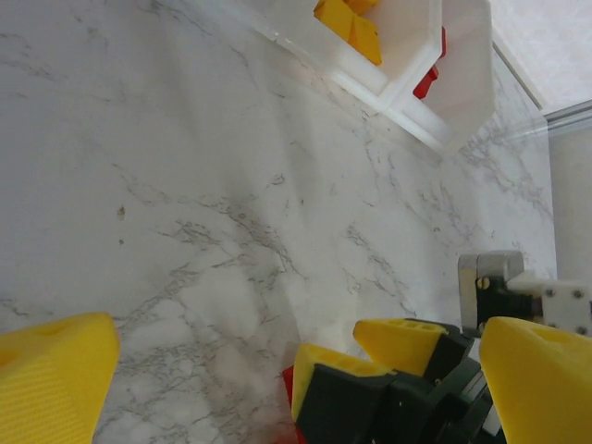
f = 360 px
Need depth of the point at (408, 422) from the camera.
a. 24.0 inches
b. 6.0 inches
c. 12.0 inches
b

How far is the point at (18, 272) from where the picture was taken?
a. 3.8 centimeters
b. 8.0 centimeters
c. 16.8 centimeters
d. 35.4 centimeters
c

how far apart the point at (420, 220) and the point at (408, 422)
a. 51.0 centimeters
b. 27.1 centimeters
b

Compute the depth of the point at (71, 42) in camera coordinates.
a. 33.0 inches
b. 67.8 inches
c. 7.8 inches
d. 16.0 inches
c

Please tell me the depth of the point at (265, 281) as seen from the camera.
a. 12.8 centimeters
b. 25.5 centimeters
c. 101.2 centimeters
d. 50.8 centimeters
b

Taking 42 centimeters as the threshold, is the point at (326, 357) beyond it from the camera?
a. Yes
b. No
b

